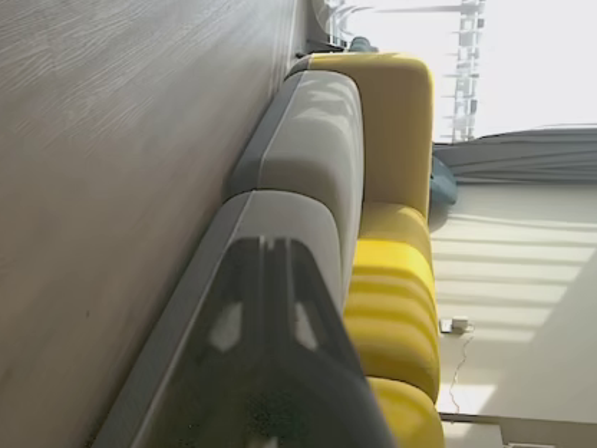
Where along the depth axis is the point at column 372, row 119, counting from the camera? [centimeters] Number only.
314.2
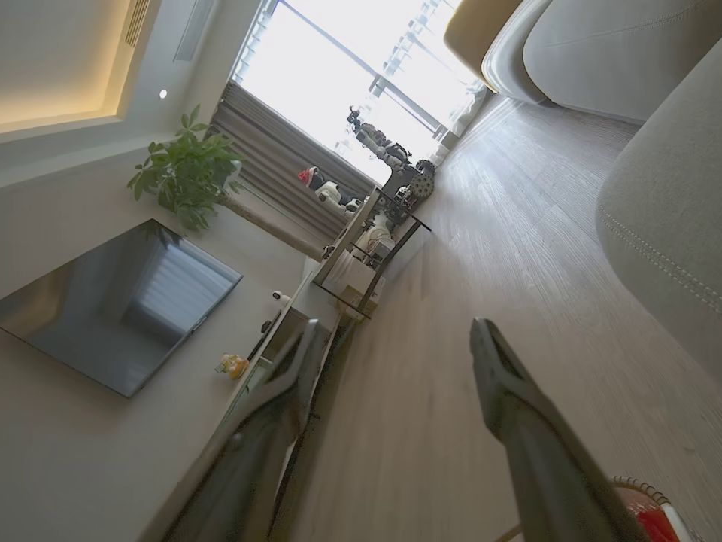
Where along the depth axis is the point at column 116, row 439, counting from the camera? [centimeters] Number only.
182.1
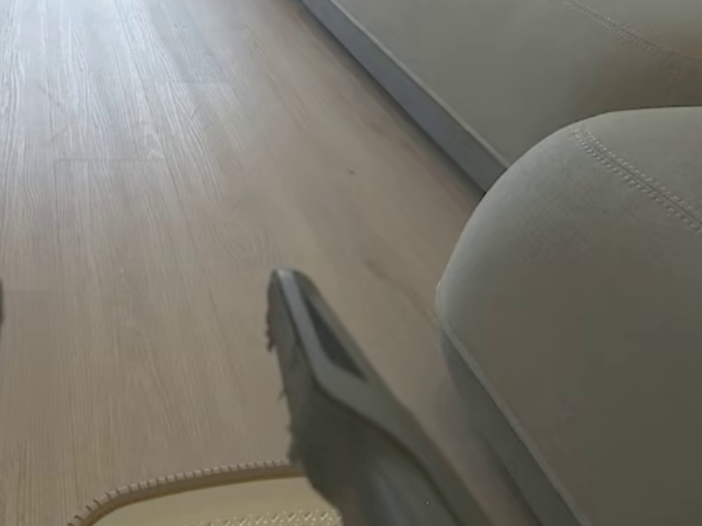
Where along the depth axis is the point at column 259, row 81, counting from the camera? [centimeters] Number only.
137.5
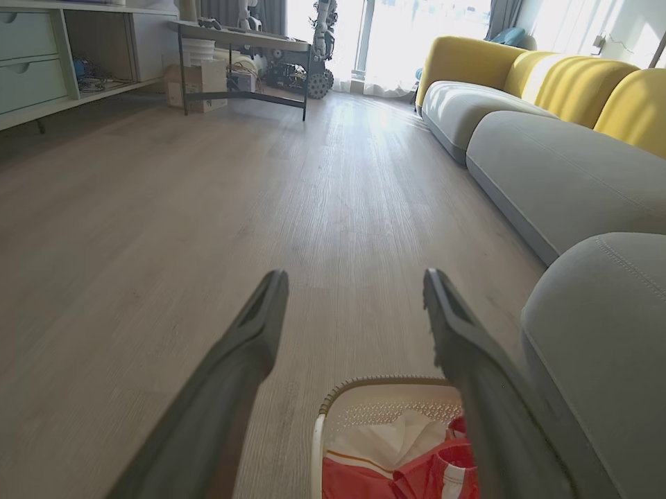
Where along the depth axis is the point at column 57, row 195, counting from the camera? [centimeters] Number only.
114.5
